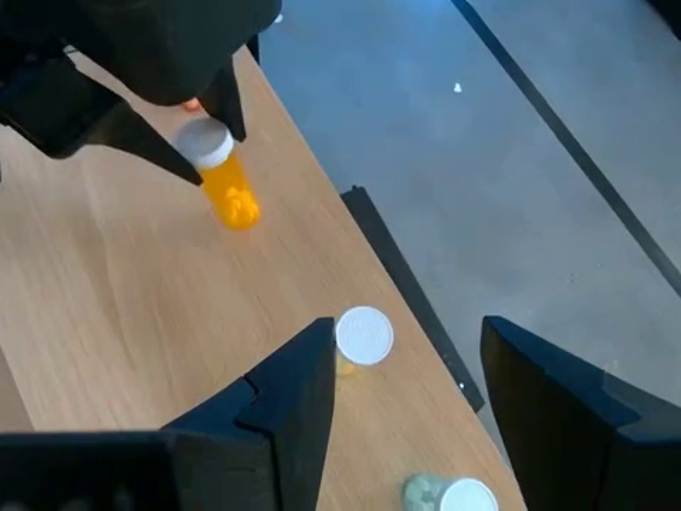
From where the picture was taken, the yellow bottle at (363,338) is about 203 millimeters away.
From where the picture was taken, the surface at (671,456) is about 46 millimeters away.
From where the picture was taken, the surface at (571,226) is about 1559 millimeters away.
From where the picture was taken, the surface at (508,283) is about 1433 millimeters away.
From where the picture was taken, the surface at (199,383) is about 245 millimeters away.
